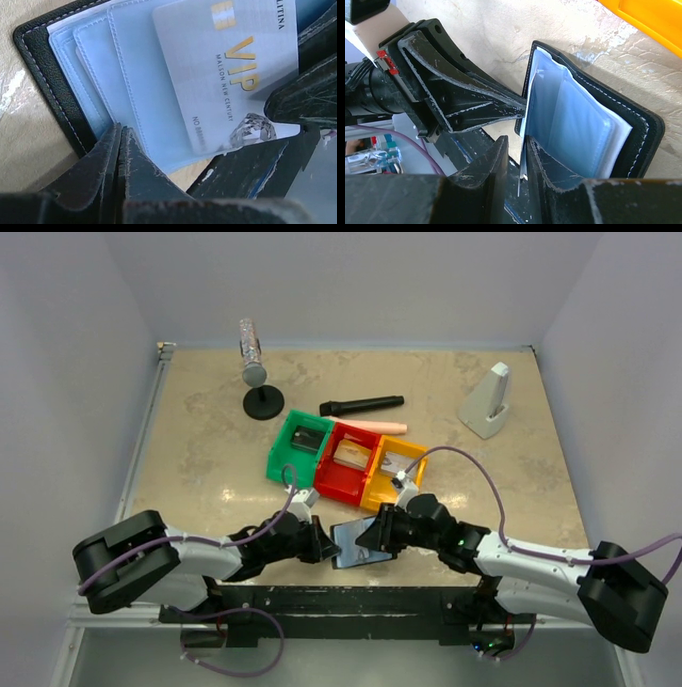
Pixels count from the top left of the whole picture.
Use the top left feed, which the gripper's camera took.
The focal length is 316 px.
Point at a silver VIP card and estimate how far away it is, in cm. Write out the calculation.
Location: (230, 63)
Edges: (173, 84), (297, 46)
Apparent size = sqrt((297 - 173)**2 + (84 - 46)**2) = 130 px
True size ~ 5.5 cm
Distance = focal length * true size / apparent size = 316 * 5.5 / 130 = 13.4 cm
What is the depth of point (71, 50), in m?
0.126
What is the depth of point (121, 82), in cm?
13.7
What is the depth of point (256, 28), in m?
0.127
